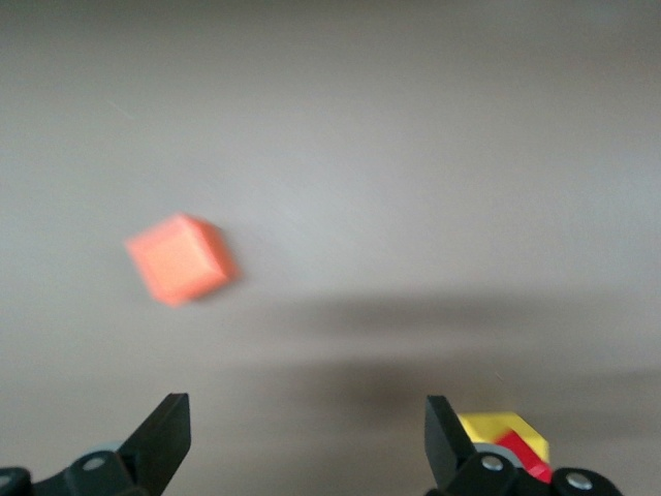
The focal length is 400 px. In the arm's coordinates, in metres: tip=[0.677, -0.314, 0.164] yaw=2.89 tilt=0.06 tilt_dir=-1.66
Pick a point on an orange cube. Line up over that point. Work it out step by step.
Orange cube: at (182, 257)
Where the gripper would land: (324, 321)
Offset right in the image ≈ -0.102 m
Offset up in the image ≈ 0.058 m
Image right, in the arm's axes = (cos(yaw), sin(yaw)) = (cos(2.89), sin(2.89)) = (-0.969, 0.249)
Image up, in the arm's axes = (-sin(yaw), cos(yaw)) = (-0.249, -0.969)
Move = offset right × image right + offset up × image up = -0.102 × (-0.969, 0.249) + 0.058 × (-0.249, -0.969) = (0.084, -0.082) m
New position = tip + move = (0.677, -0.314) + (0.084, -0.082) = (0.761, -0.396) m
Distance to move = √(0.084² + (-0.082)²) = 0.117 m
Lined up to begin with (within 0.02 m)? 0.117 ≥ 0.02, so no
